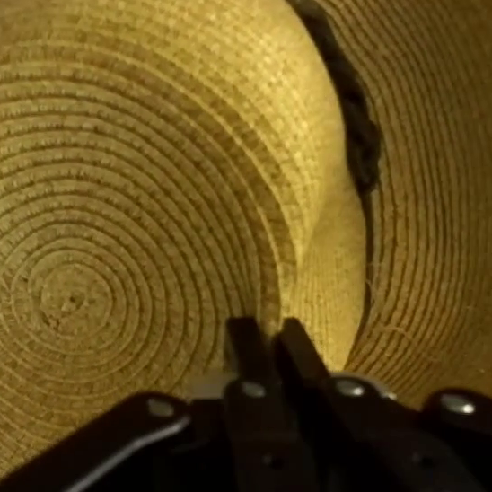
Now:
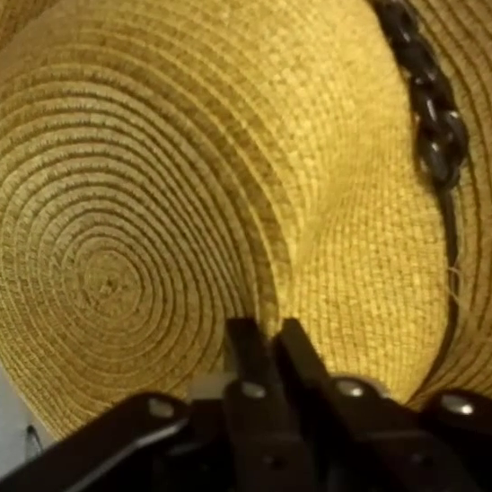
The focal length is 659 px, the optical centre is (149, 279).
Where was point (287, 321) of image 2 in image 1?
moved
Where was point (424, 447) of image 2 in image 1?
on the gripper
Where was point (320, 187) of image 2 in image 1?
moved
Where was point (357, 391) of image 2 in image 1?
on the gripper
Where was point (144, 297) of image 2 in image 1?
moved
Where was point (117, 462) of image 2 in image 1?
on the gripper
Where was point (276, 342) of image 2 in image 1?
on the gripper
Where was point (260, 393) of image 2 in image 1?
on the gripper
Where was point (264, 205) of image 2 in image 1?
moved
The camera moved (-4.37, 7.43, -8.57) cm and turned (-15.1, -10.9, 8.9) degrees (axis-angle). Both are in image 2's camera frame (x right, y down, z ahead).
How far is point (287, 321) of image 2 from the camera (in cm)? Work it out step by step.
Same point in image 1: it moved, so can't triangulate
Estimated depth ≈ 16.3 cm
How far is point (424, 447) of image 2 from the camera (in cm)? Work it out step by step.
Same point in image 1: it moves with the camera, so can't triangulate
Estimated depth ≈ 10.2 cm
